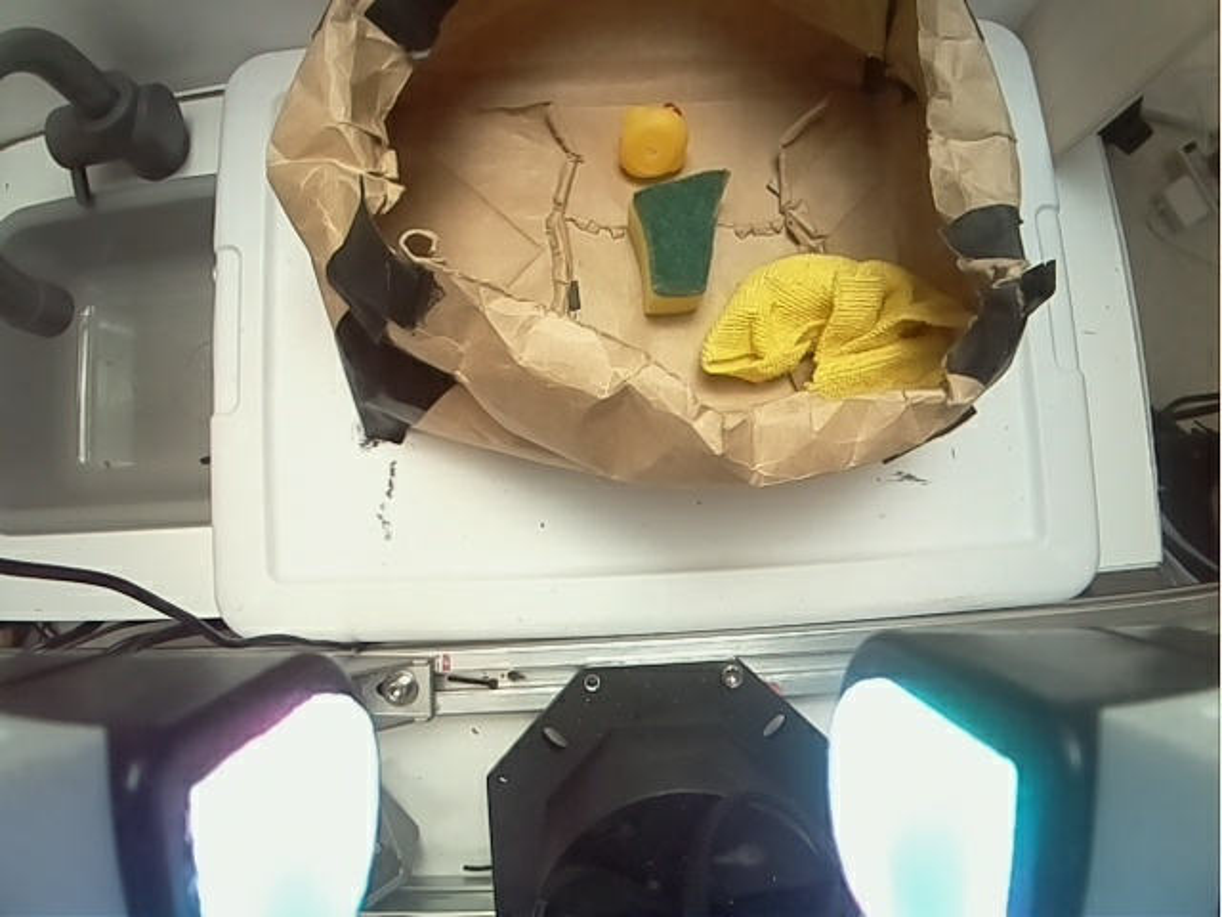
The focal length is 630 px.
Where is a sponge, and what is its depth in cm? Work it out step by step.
Location: (673, 214)
Edges: (655, 314), (681, 181)
Size in the image = sqrt((681 - 655)^2 + (314 - 181)^2) = 136 px
Physical size: about 6.4 cm
Depth = focal length * physical size / size in the image = 630 * 6.4 / 136 = 29.6 cm
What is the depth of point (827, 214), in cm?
29.5
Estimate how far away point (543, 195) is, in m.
0.307
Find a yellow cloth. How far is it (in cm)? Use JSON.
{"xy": [766, 325], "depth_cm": 27.0}
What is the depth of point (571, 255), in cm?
30.0
